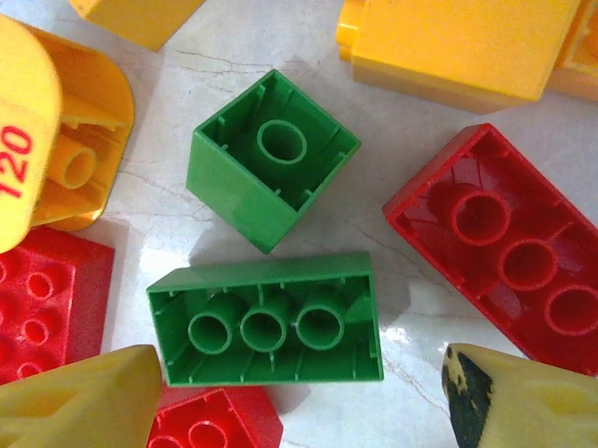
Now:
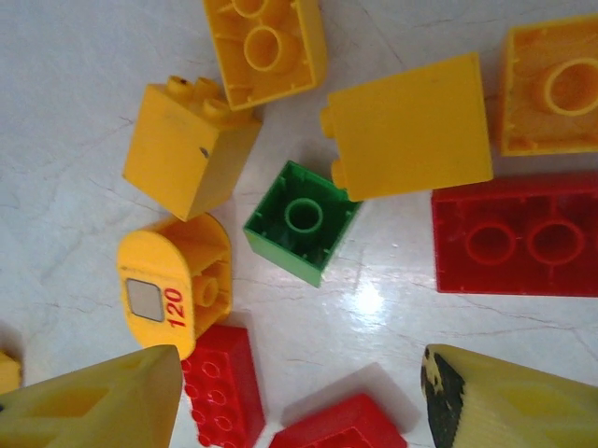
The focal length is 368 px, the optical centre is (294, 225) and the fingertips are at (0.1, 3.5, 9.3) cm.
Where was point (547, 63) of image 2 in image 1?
out of view
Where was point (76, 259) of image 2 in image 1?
out of view
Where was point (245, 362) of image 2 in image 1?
[95, 294]
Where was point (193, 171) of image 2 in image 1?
out of view
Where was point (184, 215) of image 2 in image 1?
[84, 7]
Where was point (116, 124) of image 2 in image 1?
out of view
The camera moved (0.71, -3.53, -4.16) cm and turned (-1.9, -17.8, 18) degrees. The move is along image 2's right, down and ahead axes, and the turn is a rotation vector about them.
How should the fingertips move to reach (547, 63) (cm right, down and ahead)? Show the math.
Same point in image 1: out of view, so can't triangulate
Estimated depth ≈ 9.1 cm
Right of the camera = (x − centre x) × depth / focal length = (547 − 294) × 9.1 / 368 = 6.3 cm
Down from the camera = (y − centre y) × depth / focal length = (63 − 225) × 9.1 / 368 = -4.0 cm
Offset = (right, down, depth) − fingertips = (6.3, -4.0, 9.1) − (0.1, 3.5, 9.3) = (6.2, -7.5, -0.2) cm
Between the fingers? no
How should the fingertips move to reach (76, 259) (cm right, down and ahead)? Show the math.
Same point in image 1: out of view, so can't triangulate
Estimated depth ≈ 21.8 cm
Right of the camera ≈ -13.1 cm
Down from the camera ≈ 2.1 cm
Offset = (right, down, depth) − fingertips = (-13.1, 2.1, 21.8) − (0.1, 3.5, 9.3) = (-13.2, -1.4, 12.5) cm
Between the fingers? no
